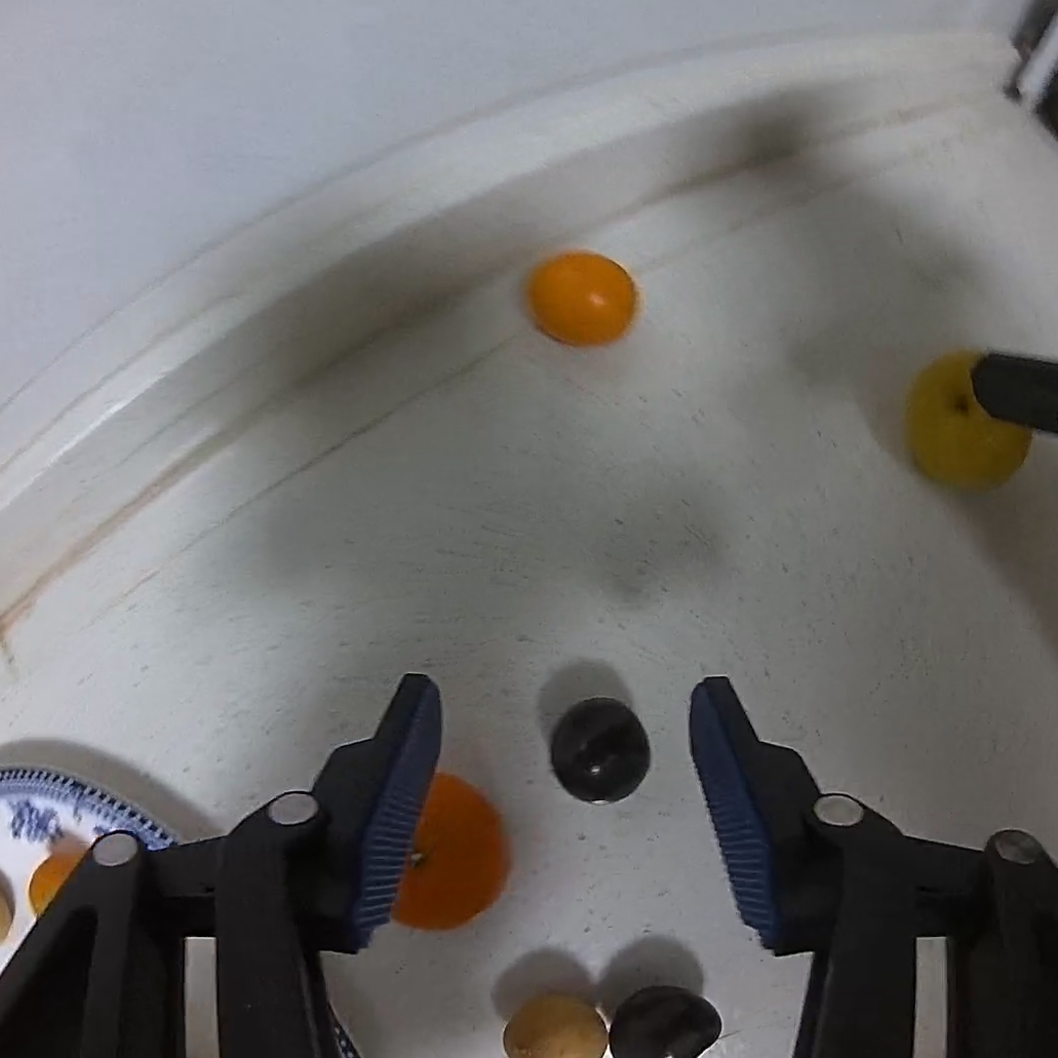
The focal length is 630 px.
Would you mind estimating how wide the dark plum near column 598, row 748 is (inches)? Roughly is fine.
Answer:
1 in
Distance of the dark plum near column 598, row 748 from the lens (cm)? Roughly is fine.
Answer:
15 cm
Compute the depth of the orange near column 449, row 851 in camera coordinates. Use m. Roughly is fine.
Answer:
0.13 m
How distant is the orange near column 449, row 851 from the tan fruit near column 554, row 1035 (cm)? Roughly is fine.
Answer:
6 cm
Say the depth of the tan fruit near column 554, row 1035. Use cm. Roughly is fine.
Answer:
12 cm
